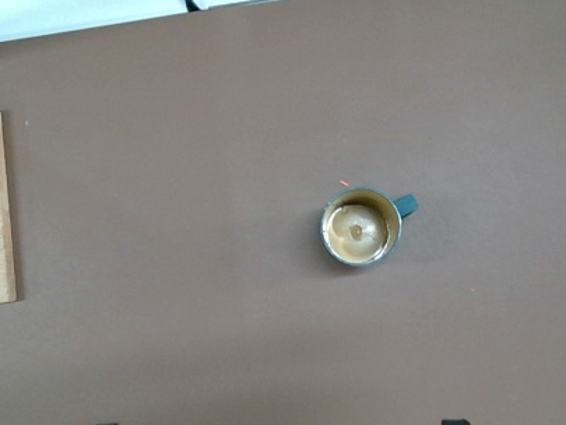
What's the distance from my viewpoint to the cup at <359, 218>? Roughly 625 mm from the viewpoint.
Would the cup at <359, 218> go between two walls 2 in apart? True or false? False
